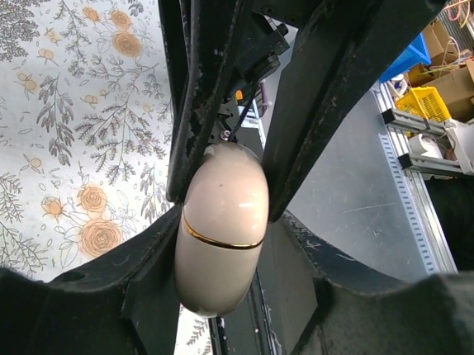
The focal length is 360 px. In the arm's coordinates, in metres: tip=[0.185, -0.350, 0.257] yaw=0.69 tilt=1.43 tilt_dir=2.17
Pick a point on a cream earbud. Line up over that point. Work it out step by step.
Cream earbud: at (226, 201)
Going straight down, the gripper lands at: (89, 299)
Error right in the image ≈ -0.033 m (measured parallel to the ground, though from here the point appears right of the landing spot)
Error up in the image ≈ -0.022 m (measured parallel to the ground, though from here the point appears above the landing spot)
Image right, in the arm's axes = (cos(yaw), sin(yaw)) = (cos(0.69), sin(0.69)) = (0.771, 0.637)
Image up, in the arm's axes = (-sin(yaw), cos(yaw)) = (-0.637, 0.771)
Move = error right · image right + error up · image up = -0.033 · (0.771, 0.637) + (-0.022) · (-0.637, 0.771) = (-0.011, -0.038) m
Goal = tip + move = (0.185, -0.350) + (-0.011, -0.038) = (0.174, -0.388) m
Distance to move = √((-0.011)² + (-0.038)²) = 0.040 m
Lined up before the move (within 0.02 m)? 0.040 ≥ 0.02, so no
